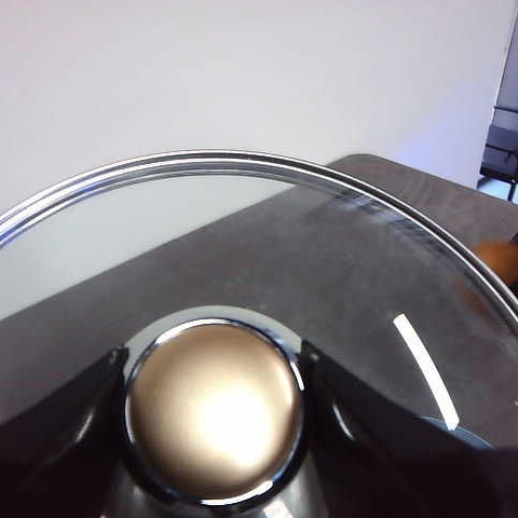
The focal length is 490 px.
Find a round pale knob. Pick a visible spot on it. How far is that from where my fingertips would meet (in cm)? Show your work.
Where the fingertips would meet: pixel (212, 358), depth ≈ 13.3 cm
Round pale knob: pixel (213, 404), depth ≈ 10.3 cm
Ahead = object depth − fingertip depth = 10.3 − 13.3 = -3.0 cm
Right of the fingertips ≈ 0.0 cm
Down from the fingertips ≈ 0.3 cm
Total distance = √(ahead² + right² + down²) = √((-3.0)² + 0.0² + 0.3²) = 3.0 cm
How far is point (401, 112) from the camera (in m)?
1.235
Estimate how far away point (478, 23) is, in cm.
124.9
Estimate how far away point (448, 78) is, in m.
1.284
